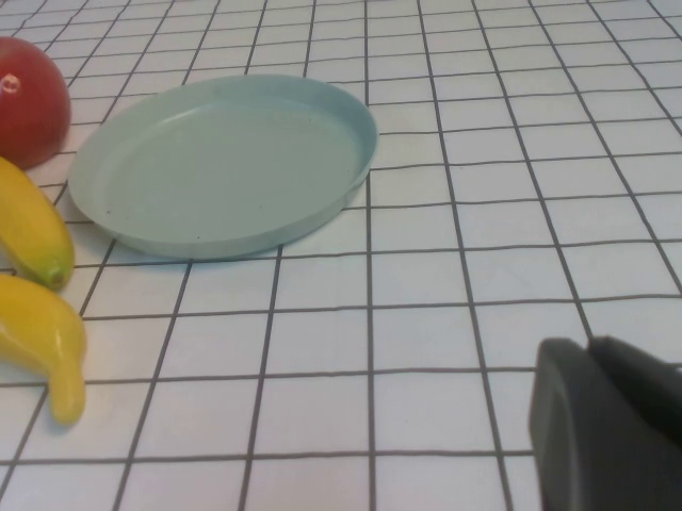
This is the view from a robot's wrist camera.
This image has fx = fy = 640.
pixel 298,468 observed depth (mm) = 244
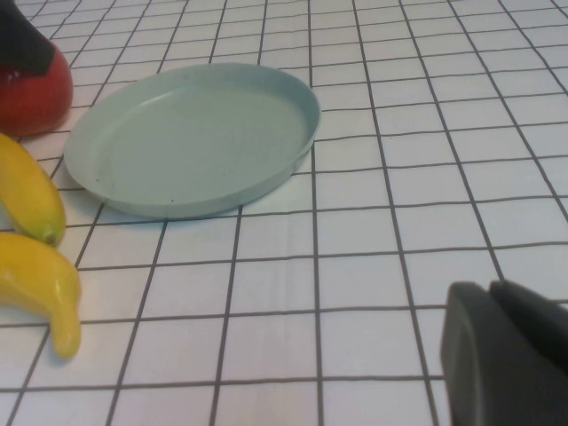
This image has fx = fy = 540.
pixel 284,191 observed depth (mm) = 345
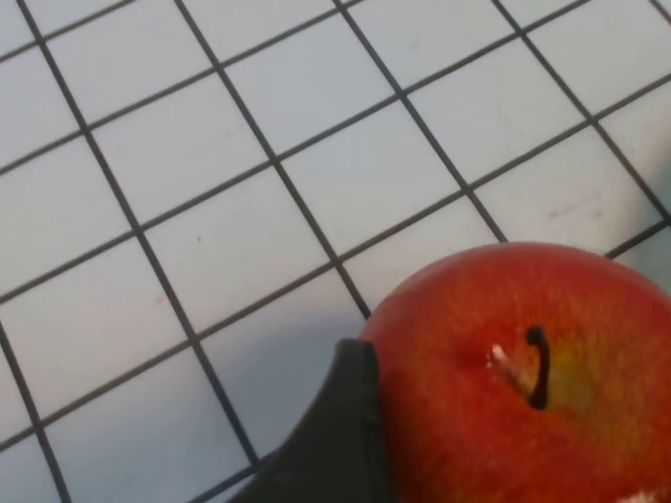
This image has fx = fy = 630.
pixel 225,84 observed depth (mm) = 217
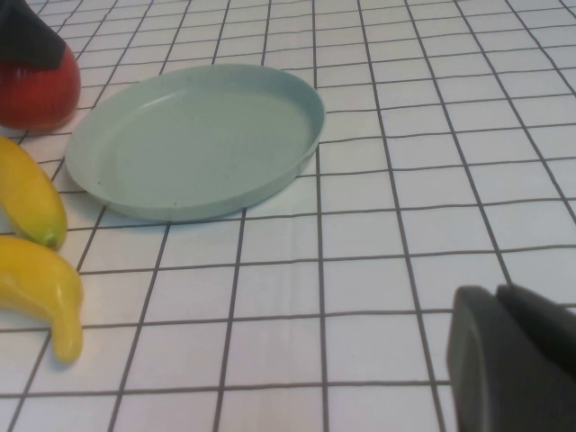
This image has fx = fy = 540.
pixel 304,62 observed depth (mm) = 475
